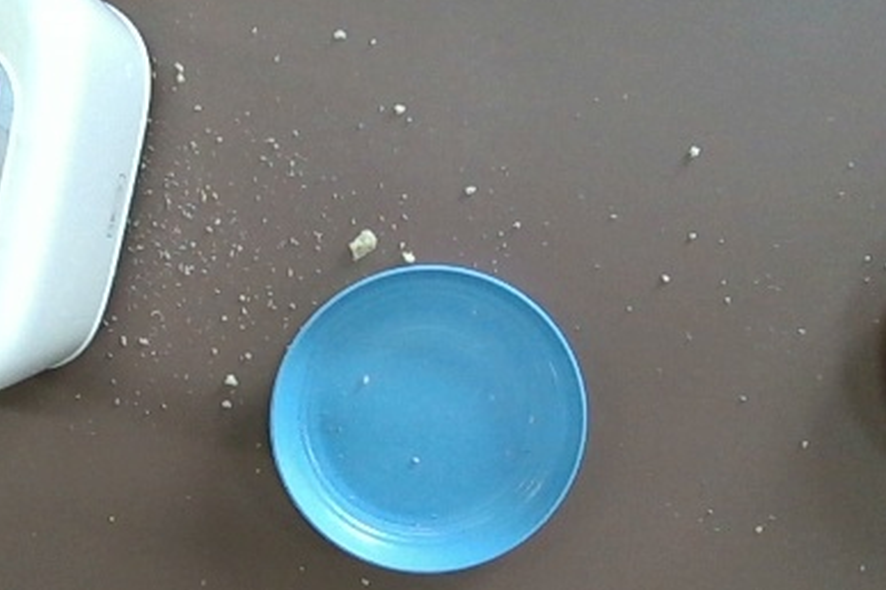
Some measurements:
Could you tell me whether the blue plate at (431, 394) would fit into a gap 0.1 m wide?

no

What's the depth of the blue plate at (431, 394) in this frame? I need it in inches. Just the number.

22.4

